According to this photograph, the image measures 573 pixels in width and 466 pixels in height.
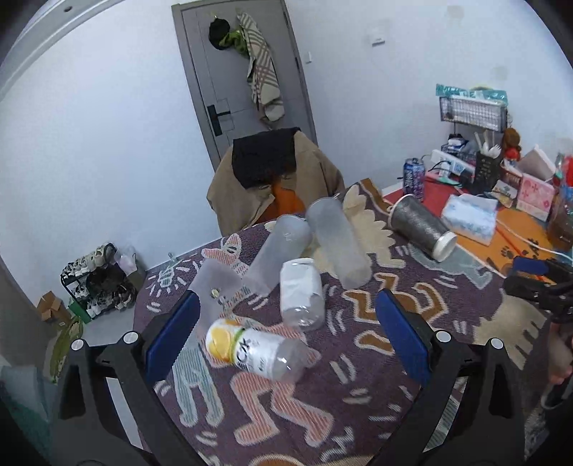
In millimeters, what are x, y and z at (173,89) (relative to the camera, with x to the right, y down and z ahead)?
(-788, -977, 1161)

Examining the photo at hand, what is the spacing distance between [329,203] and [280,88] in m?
1.470

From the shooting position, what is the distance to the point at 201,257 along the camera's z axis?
466mm

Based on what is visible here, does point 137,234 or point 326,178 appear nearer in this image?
point 326,178

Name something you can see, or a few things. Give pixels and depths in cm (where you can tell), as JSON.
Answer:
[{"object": "clear bottle", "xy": [303, 294]}, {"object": "coat", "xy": [317, 179], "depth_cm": 86.9}, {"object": "yellow-capped bottle", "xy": [251, 350], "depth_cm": 23.8}, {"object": "grey glittery cup", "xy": [423, 229], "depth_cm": 35.5}]

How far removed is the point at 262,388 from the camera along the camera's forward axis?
0.792ft

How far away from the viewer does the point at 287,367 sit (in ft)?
0.741

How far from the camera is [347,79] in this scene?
44.32 inches

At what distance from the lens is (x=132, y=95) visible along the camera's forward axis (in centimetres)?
103.5

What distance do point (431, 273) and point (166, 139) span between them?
1.652m

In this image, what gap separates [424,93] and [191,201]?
1684 mm

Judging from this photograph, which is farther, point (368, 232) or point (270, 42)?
point (270, 42)

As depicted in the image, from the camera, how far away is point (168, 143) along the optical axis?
1.328 meters

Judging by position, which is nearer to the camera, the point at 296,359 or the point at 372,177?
the point at 296,359

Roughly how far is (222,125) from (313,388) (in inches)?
64.07

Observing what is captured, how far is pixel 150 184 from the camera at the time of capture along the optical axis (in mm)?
1389

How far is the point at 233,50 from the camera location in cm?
118.0

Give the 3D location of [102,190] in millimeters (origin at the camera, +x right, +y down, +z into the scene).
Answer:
(-1387, -290, 1206)
